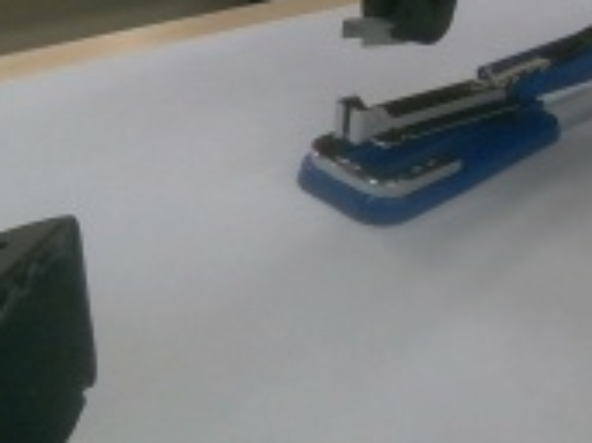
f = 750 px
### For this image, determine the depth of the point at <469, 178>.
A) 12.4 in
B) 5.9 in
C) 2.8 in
A)

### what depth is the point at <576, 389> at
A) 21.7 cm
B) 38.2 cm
A)

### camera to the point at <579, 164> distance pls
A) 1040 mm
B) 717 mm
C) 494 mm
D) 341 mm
D)

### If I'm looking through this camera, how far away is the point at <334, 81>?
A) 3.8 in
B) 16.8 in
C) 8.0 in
B)

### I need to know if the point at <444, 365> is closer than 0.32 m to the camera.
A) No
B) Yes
B)

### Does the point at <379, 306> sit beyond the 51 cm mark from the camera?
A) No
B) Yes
A)

